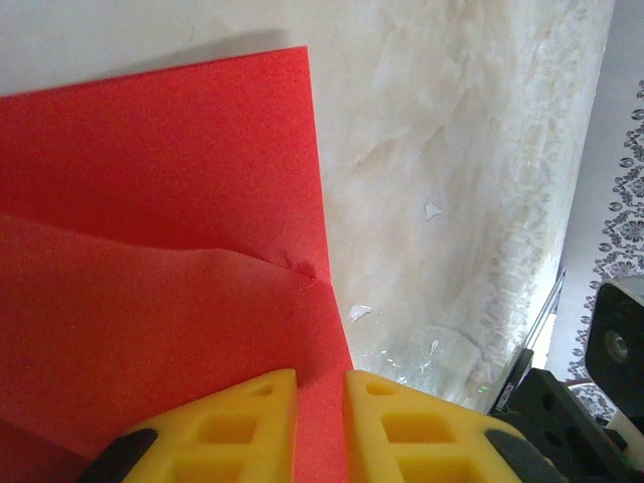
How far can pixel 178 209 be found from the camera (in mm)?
64

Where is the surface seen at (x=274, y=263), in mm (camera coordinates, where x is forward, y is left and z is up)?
(83, 9, -4)

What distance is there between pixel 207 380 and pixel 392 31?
0.315 ft

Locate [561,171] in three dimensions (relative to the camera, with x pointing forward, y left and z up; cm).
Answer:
(37.4, -23.5, 7.0)

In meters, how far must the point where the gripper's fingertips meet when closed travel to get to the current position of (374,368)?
0.052

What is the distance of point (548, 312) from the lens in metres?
0.540

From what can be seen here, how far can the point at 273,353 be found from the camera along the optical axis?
0.284 ft

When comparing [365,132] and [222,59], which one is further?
[365,132]

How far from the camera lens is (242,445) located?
6.1 centimetres

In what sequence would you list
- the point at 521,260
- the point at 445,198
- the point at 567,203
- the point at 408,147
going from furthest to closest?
the point at 567,203, the point at 521,260, the point at 445,198, the point at 408,147

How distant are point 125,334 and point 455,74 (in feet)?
0.441

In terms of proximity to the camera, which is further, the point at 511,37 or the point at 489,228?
the point at 489,228

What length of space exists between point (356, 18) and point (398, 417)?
86 millimetres

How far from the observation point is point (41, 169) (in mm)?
49

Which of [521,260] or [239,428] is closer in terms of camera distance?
[239,428]

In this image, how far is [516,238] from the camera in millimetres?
279

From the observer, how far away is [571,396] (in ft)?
0.518

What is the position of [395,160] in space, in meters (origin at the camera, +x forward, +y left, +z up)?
(0.120, -0.024, 0.025)

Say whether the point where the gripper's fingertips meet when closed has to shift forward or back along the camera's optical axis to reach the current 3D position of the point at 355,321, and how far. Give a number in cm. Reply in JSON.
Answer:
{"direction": "forward", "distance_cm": 2.8}

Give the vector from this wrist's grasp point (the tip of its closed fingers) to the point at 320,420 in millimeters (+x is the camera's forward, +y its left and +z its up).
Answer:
(12, -1, -13)

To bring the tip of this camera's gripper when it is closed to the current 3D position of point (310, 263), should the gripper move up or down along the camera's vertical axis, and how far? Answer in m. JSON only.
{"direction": "up", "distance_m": 0.030}

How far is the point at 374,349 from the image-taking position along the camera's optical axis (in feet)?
0.450

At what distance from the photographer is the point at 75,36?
0.049 m

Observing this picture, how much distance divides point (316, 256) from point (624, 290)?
0.318 feet

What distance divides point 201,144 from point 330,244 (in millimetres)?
47

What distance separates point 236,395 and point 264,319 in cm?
1.6

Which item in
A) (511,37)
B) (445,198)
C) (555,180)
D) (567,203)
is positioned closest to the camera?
(445,198)
